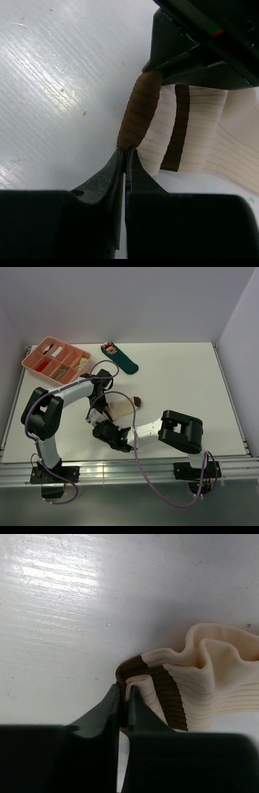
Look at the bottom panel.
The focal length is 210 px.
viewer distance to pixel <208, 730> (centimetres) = 18.7
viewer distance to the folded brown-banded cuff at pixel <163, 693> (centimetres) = 15.6
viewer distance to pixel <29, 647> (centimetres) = 14.7
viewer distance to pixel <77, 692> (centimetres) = 17.4
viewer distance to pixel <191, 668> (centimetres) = 13.5
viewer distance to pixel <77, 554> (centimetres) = 10.9
